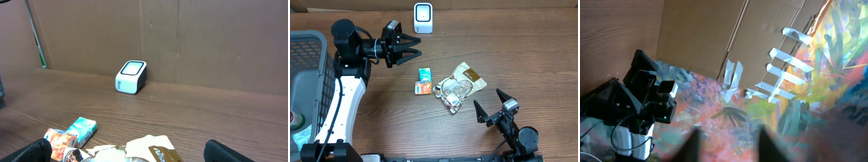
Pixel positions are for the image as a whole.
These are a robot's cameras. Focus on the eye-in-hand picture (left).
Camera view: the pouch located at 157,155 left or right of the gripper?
The pouch located at 157,155 is positioned to the gripper's right.
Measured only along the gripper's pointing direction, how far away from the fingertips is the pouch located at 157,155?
Counting only the direction the gripper points, the pouch located at 157,155 is ahead of the jaw tips by 13.8 centimeters.
